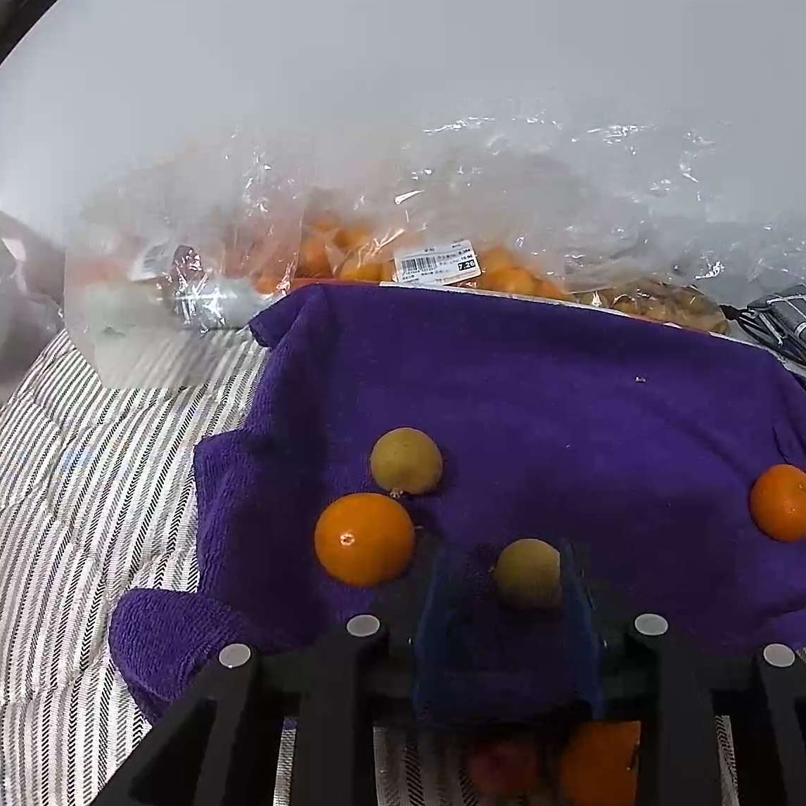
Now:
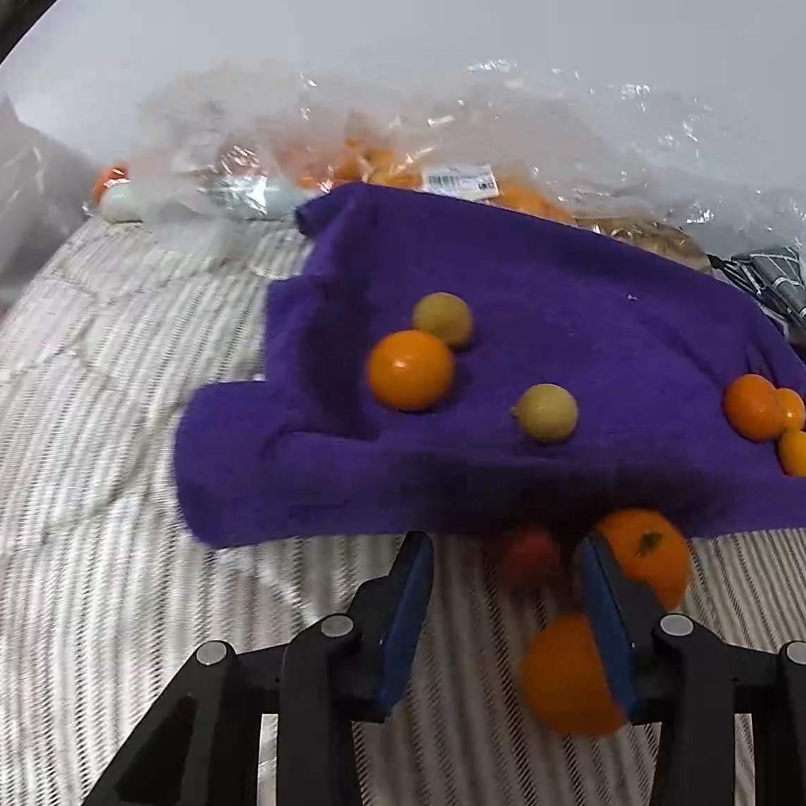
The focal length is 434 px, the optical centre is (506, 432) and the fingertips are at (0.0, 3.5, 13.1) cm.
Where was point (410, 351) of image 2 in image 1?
[358, 522]
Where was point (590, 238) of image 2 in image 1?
[586, 318]
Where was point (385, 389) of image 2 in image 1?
[336, 564]
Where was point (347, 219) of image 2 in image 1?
[295, 341]
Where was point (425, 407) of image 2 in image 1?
[386, 579]
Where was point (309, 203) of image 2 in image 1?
[262, 315]
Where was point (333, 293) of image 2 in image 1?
[270, 450]
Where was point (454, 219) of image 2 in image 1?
[425, 318]
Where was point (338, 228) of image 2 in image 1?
[283, 355]
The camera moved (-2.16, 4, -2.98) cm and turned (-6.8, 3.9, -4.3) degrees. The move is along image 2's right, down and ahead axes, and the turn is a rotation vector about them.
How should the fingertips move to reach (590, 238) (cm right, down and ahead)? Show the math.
Match in image 1: (586, 318)
Lens distortion: too large to triangulate
Depth by eye ≈ 28.1 cm
Right of the camera ≈ 5.9 cm
Down from the camera ≈ -13.7 cm
Offset = (right, down, depth) - fingertips = (5.9, -13.7, 28.1) - (0.0, 3.5, 13.1) = (5.9, -17.2, 15.0) cm
Between the fingers? no
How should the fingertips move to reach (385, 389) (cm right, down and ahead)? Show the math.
Match in image 1: (336, 564)
Lens distortion: too large to triangulate
Depth by eye ≈ 15.3 cm
Right of the camera ≈ -4.4 cm
Down from the camera ≈ -1.6 cm
Offset = (right, down, depth) - fingertips = (-4.4, -1.6, 15.3) - (0.0, 3.5, 13.1) = (-4.4, -5.1, 2.2) cm
Between the fingers? no
